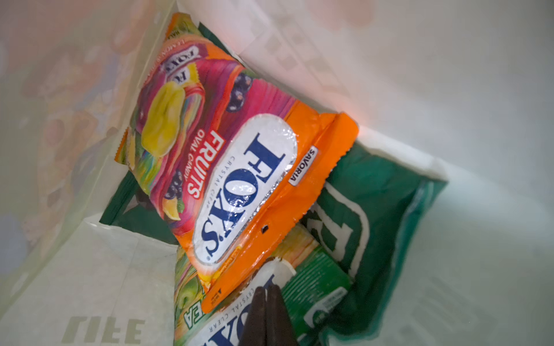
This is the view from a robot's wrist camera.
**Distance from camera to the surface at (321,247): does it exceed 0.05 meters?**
yes

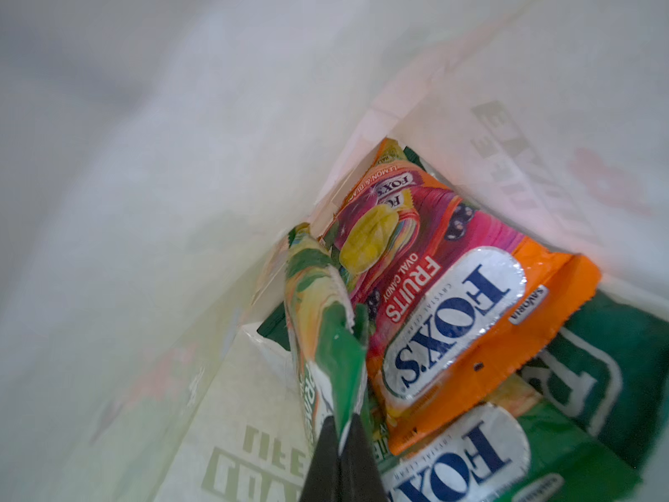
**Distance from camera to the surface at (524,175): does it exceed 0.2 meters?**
no

